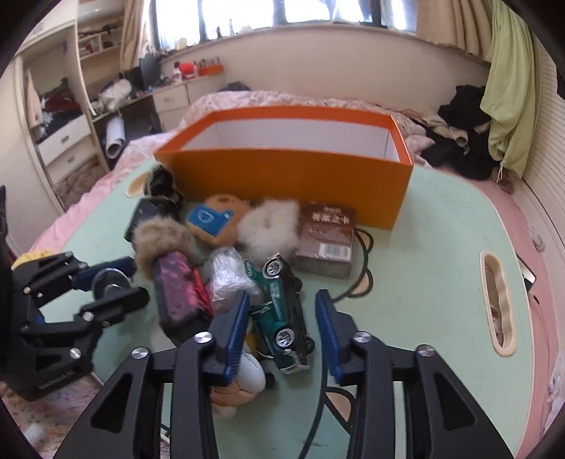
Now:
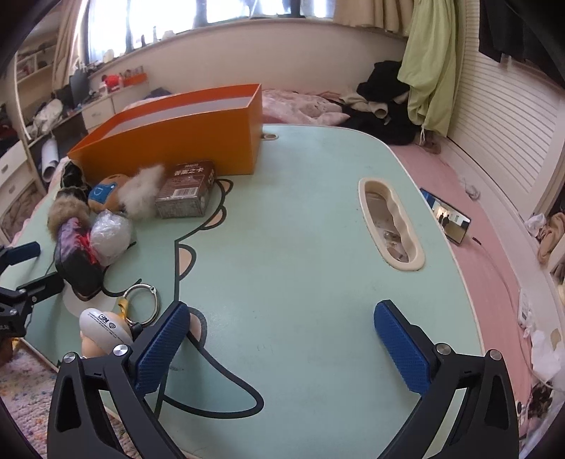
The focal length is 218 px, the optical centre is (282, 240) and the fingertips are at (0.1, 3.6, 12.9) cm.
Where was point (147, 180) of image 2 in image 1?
[283, 223]
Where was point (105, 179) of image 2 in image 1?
[213, 200]
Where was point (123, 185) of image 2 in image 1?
[243, 217]
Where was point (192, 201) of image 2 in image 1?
[345, 265]
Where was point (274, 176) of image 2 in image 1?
[412, 238]
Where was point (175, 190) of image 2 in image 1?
[321, 245]
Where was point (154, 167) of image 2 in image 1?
[285, 202]
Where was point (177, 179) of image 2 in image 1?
[320, 228]
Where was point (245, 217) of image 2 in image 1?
[394, 291]
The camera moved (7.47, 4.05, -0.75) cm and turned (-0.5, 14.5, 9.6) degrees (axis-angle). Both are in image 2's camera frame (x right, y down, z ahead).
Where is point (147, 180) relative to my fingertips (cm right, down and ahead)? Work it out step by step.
Match in image 1: (283, 223)
Lens distortion: too large to triangulate
Depth ≈ 15.5 cm
Right of the camera ≈ -11.4 cm
Down from the camera ≈ -5.0 cm
From the fingertips = (right, down, depth) - fingertips = (-11.4, -5.0, 15.5) - (0.1, 3.6, 12.9) = (-11.5, -8.6, 2.6) cm
Between the fingers? no
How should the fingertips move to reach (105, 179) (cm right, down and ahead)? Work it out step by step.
Match in image 1: (213, 200)
Lens distortion: too large to triangulate
Depth ≈ 15.9 cm
Right of the camera ≈ -17.7 cm
Down from the camera ≈ -6.0 cm
From the fingertips = (right, down, depth) - fingertips = (-17.7, -6.0, 15.9) - (0.1, 3.6, 12.9) = (-17.8, -9.6, 3.0) cm
Between the fingers? no
